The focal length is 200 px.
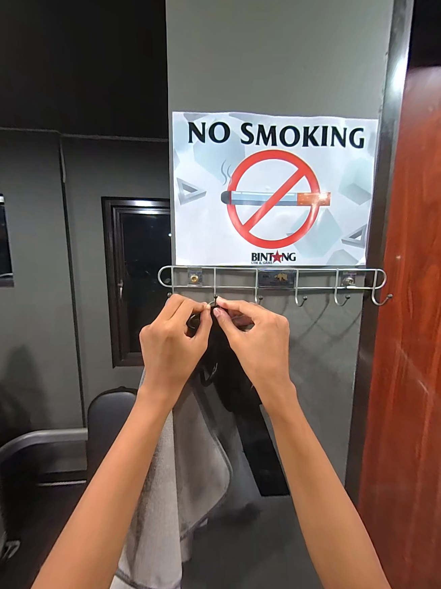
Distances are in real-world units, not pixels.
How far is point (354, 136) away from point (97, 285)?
147.9 centimetres

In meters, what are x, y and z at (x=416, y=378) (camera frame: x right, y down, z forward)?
(0.404, 0.173, 0.419)

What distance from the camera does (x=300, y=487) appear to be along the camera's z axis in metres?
0.239

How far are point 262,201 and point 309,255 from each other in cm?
10.9

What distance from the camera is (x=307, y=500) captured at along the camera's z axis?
0.768ft

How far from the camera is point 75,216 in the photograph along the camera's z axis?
4.246 feet

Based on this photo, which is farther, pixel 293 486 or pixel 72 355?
pixel 72 355

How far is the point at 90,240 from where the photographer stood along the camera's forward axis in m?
1.317

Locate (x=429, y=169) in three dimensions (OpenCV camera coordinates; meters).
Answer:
(0.381, -0.228, 0.370)

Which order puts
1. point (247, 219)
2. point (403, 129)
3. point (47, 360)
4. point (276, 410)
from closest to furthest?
point (276, 410) < point (247, 219) < point (403, 129) < point (47, 360)

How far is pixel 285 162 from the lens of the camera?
296 millimetres

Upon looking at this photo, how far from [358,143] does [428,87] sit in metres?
0.242

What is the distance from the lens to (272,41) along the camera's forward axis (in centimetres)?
43.6

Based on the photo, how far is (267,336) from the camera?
25.0 cm

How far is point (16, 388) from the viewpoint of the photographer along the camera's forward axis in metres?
1.430

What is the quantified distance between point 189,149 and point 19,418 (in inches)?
83.75

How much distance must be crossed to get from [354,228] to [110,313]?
148.9 centimetres

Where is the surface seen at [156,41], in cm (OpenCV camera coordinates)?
(-13.3, -52.3, 42.1)

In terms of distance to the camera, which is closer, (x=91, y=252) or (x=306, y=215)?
(x=306, y=215)

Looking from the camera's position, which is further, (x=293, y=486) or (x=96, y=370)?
(x=96, y=370)

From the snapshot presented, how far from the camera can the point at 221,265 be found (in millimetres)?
310

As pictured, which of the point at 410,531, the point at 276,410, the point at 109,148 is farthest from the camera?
the point at 109,148

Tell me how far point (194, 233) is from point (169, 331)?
0.150 m
